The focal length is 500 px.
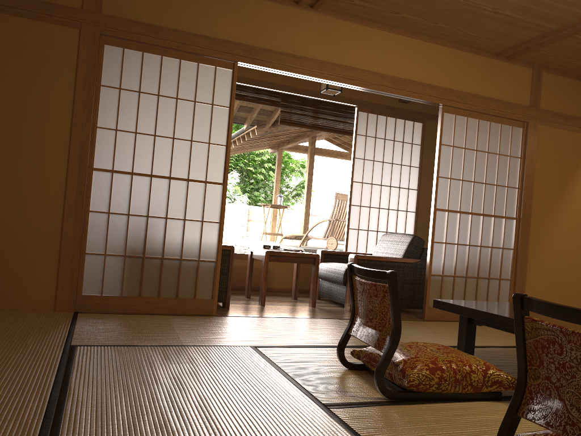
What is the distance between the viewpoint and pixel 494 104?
469 centimetres

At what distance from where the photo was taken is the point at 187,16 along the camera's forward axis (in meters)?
3.70

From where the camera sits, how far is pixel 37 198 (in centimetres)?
337

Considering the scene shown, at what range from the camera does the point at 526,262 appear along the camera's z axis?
16.0ft

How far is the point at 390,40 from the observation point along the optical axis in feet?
14.1

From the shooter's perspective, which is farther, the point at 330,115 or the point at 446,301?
the point at 330,115

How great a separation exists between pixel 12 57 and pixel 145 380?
2455mm

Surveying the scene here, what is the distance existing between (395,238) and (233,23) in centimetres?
267

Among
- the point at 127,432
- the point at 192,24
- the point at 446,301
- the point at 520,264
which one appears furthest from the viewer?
the point at 520,264

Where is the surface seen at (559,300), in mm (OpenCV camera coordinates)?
(2699, 721, 5044)

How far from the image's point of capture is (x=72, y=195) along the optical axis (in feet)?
11.3

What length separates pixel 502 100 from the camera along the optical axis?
15.5 feet

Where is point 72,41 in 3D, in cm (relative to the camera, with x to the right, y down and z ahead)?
(-148, -127, 343)

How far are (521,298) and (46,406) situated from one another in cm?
160

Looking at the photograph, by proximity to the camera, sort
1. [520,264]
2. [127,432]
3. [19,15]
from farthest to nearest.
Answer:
[520,264]
[19,15]
[127,432]

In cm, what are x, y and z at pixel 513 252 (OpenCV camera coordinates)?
(215, 23, 485)

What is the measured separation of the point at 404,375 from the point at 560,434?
2.78ft

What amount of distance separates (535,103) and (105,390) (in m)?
4.63

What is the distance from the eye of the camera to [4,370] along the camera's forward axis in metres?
2.08

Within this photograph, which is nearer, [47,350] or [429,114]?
[47,350]

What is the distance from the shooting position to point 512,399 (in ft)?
4.96

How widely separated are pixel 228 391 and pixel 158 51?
8.58 feet

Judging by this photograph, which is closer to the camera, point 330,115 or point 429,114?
point 330,115
